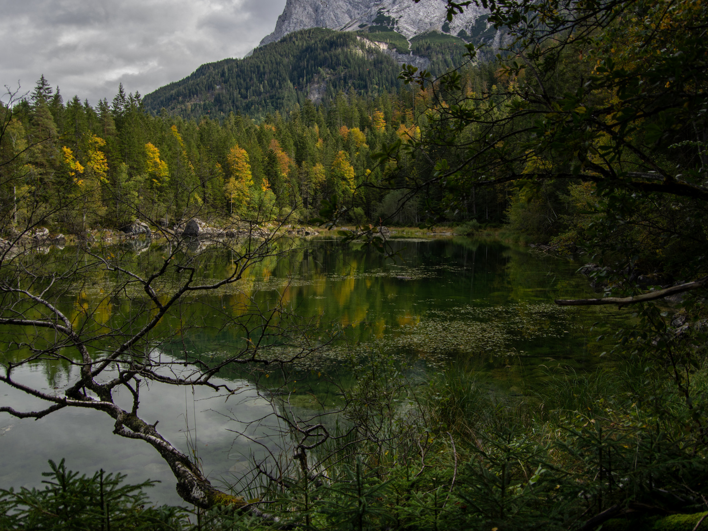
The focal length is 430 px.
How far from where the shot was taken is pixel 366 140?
7629 cm

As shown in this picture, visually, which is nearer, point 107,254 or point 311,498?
point 311,498

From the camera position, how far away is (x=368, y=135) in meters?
76.1

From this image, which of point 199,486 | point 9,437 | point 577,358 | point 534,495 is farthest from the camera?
point 577,358

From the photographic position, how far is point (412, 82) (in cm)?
276

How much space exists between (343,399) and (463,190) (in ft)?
17.8

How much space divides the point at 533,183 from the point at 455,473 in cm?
123

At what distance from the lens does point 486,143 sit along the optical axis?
1.97 meters

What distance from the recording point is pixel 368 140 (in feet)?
243

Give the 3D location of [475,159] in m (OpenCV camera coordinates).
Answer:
(0.54, -0.47, 1.89)

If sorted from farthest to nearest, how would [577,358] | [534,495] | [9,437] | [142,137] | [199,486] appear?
[142,137], [577,358], [9,437], [199,486], [534,495]

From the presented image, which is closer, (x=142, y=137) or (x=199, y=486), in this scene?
(x=199, y=486)

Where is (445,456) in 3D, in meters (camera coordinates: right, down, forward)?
(0.53, 1.11, 2.47)

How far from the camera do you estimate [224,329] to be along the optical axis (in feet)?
36.0

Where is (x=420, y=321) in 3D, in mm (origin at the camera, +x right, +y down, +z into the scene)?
(1751, 1476, 11189)

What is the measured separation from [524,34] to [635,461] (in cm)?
203

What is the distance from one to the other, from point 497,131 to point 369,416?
3155mm

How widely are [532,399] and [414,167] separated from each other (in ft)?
17.2

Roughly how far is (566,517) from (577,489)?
0.67 ft

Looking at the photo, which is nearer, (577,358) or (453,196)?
(453,196)

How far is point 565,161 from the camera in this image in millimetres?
1552

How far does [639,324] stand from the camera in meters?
2.13

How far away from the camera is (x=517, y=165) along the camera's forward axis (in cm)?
202
